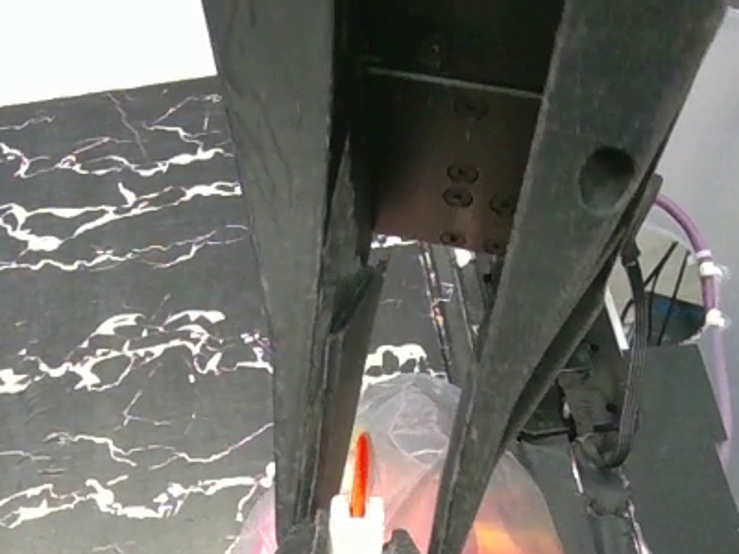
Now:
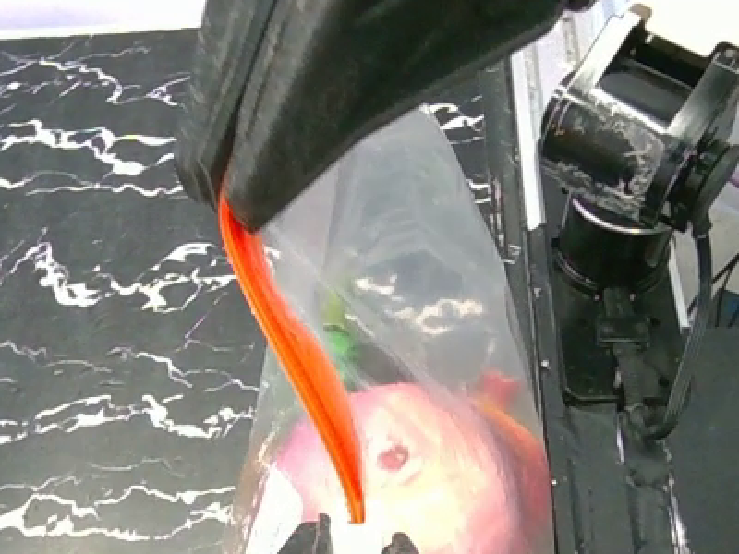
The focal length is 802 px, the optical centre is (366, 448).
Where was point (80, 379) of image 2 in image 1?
[18, 470]
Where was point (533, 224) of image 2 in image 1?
[462, 260]
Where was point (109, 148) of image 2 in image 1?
[23, 224]
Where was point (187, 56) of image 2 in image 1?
[95, 121]
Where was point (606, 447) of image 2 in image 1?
[563, 479]
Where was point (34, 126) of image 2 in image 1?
out of view
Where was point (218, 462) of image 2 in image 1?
[173, 542]
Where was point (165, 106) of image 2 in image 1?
[76, 175]
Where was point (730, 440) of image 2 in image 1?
[683, 459]
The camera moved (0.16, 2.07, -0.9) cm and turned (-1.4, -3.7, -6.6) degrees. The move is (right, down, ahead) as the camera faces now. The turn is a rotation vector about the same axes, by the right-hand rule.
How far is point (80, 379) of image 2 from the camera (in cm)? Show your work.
In image 1: (18, 470)
Lens distortion: small
Without the rotation = (18, 470) rotated by (1.4, 3.7, 6.6) degrees = (79, 414)
Shift in y = 414 − 379 = 35 px
Pixels from centre = 414 − 448 = -34 px
Depth = (focal length × move down − pixels from centre × move ahead) / shift = (802 × 2.07 − (-34) × (-0.9)) / 35 = (1660.14 − 30.6) / 35 = 1629.54 / 35 = 46.6 cm
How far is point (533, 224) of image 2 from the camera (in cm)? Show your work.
In image 1: (462, 260)
Lens distortion: small
Without the rotation = (462, 260) rotated by (1.4, 3.7, 6.6) degrees = (538, 253)
Shift in y = 253 − 224 = 29 px
Pixels from centre = 253 − 448 = -195 px
Depth = (focal length × move down − pixels from centre × move ahead) / shift = (802 × 2.07 − (-195) × (-0.9)) / 29 = (1660.14 − 175.5) / 29 = 1484.64 / 29 = 51.2 cm
